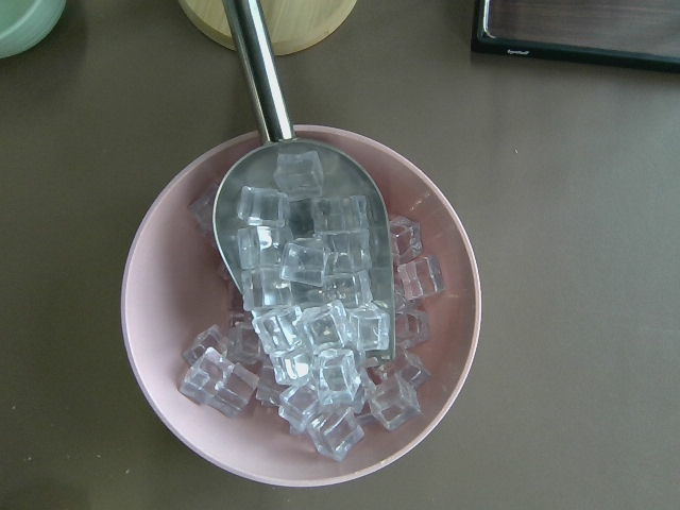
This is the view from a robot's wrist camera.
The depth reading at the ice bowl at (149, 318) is 28.9 centimeters.
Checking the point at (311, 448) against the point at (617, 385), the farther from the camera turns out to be the point at (617, 385).
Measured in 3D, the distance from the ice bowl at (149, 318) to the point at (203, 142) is 14.8 centimeters.
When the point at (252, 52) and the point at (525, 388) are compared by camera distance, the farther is the point at (525, 388).
